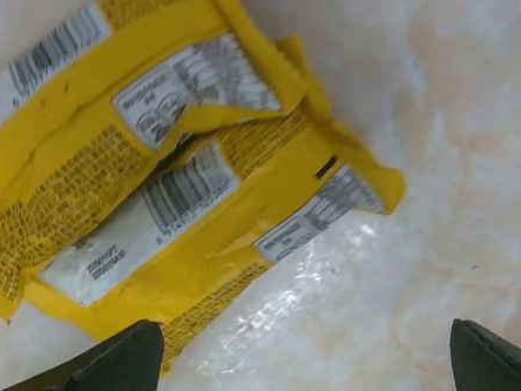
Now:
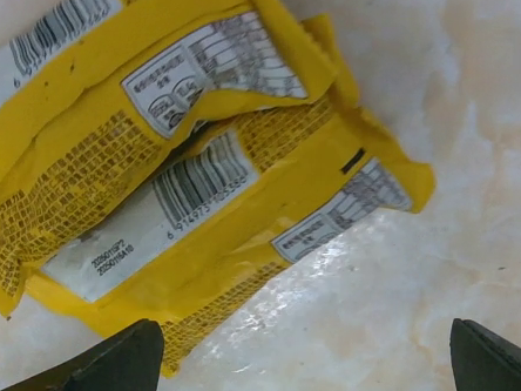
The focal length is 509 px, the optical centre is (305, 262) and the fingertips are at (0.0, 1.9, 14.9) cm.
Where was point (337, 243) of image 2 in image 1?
[317, 245]
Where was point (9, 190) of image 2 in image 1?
[9, 201]
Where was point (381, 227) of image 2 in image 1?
[358, 230]
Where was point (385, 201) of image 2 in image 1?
[357, 203]
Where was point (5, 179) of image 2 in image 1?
[5, 190]
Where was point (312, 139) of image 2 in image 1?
[287, 147]
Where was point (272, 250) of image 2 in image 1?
[255, 252]
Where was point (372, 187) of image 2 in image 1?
[345, 191]
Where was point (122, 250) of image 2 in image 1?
[115, 255]
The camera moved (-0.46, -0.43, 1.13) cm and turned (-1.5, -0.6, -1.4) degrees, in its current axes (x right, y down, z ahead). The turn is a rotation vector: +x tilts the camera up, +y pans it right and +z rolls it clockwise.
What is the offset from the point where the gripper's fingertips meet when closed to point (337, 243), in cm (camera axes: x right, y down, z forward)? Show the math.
Same point in image 1: (317, 245)
Lens distortion: small
Corrected for the turn = (317, 245) rotated by (1.5, 0.6, 1.4) degrees = (323, 232)
Shift in x = 323 − 337 = -14 px
Pixels from centre = 323 − 305 = 18 px
Depth = (focal length × move right − pixels from centre × move ahead) / shift = (509 × (-0.46) − 18 × 1.13) / (-14) = (-234.14 − 20.34) / (-14) = -254.48 / (-14) = 18.2 cm
Right of the camera = (x − centre x) × depth / focal length = (337 − 305) × 18.2 / 509 = 1.1 cm
Down from the camera = (y − centre y) × depth / focal length = (243 − 262) × 18.2 / 509 = -0.7 cm
From the fingertips = (right, down, depth) − fingertips = (1.1, -0.7, 18.2) − (0.0, 1.9, 14.9) = (1.1, -2.6, 3.3) cm
Would closing now pinch that exact spot? no
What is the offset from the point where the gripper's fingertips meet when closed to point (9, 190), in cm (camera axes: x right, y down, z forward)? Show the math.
Same point in image 1: (9, 201)
Lens distortion: small
Corrected for the turn = (9, 201) rotated by (1.5, 0.6, 1.4) degrees = (17, 181)
Shift in y = 181 − 190 = -9 px, too small to triangulate
Depth by eye ≈ 13.6 cm
Right of the camera = (x − centre x) × depth / focal length = (9 − 305) × 13.6 / 509 = -7.9 cm
Down from the camera = (y − centre y) × depth / focal length = (190 − 262) × 13.6 / 509 = -1.9 cm
From the fingertips = (right, down, depth) − fingertips = (-7.9, -1.9, 13.6) − (0.0, 1.9, 14.9) = (-7.9, -3.8, -1.3) cm
Would closing now pinch that exact spot? no
